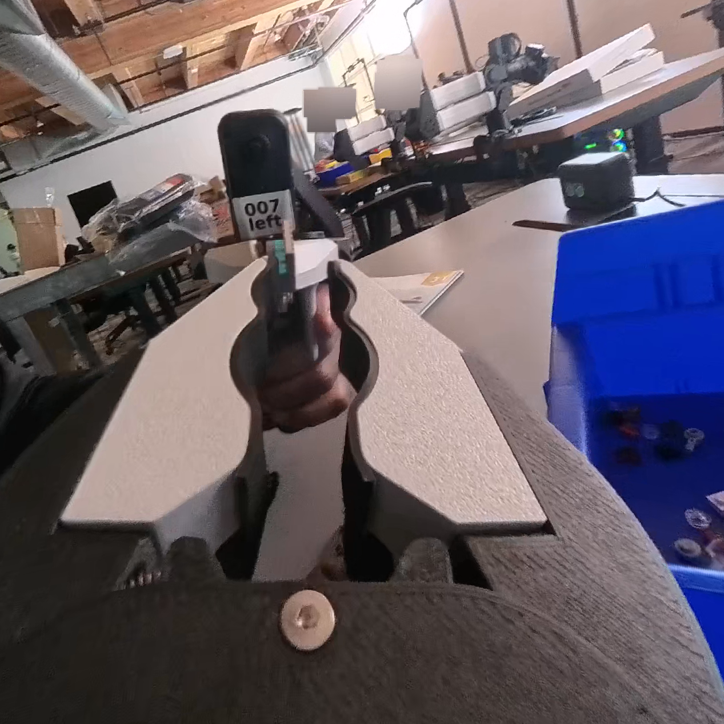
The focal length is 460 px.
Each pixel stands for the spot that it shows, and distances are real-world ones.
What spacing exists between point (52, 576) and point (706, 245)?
0.294 meters

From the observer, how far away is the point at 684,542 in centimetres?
20.9

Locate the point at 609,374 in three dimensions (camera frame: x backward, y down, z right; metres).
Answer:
(-0.292, 0.002, 0.141)

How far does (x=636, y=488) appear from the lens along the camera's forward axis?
0.787ft

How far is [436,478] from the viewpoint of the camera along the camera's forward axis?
2.97 inches

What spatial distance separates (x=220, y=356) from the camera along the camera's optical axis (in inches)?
3.57

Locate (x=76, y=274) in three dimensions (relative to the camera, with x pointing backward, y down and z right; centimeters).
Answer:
(-172.0, -37.2, -117.5)

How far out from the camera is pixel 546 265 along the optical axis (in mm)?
492

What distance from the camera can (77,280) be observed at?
173.8cm

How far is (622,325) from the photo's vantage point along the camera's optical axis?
0.277 meters

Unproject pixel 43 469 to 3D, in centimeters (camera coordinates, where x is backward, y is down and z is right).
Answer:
(-6.7, 1.6, -4.9)

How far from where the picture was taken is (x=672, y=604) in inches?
2.60

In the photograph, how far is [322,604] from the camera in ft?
0.185
